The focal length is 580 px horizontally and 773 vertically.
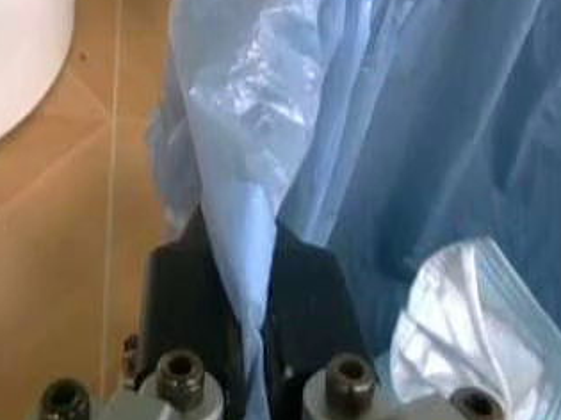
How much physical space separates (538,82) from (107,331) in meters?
0.354

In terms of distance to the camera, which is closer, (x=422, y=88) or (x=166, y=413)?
(x=166, y=413)

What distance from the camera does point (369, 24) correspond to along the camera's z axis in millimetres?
171

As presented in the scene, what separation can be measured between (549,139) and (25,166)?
43.2 centimetres

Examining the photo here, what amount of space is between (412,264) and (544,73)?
7.7cm

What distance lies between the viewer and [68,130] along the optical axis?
1.760 feet

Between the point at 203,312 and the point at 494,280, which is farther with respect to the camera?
the point at 494,280

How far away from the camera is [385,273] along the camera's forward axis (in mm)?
262

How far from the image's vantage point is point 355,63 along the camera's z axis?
173 millimetres

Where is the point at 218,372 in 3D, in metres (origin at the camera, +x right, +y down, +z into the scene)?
(-0.011, 0.020, 0.095)

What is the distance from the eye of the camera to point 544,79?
21.3cm

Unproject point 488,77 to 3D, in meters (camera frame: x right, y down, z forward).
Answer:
(0.069, -0.033, 0.210)

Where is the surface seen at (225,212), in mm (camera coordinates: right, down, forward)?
(-10, 0, 98)

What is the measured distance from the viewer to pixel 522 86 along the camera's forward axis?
0.215 meters

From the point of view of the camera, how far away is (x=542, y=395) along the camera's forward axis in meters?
0.258

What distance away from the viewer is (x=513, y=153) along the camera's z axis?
0.755 feet

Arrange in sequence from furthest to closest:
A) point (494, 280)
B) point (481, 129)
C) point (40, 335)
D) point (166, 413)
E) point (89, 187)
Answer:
point (89, 187) > point (40, 335) > point (494, 280) > point (481, 129) > point (166, 413)

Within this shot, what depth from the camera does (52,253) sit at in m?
0.476

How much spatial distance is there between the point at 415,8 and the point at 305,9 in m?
0.088

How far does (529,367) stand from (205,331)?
0.199 metres

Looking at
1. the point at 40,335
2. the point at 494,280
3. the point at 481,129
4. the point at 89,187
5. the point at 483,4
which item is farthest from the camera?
the point at 89,187

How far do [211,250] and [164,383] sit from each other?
1.12 inches

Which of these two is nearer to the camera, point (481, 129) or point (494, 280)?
point (481, 129)
